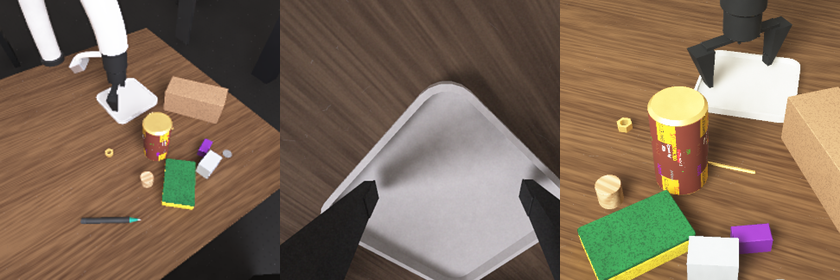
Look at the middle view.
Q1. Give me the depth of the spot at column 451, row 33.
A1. 0.102 m

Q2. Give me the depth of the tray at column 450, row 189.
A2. 0.145 m

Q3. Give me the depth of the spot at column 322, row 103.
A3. 0.131 m

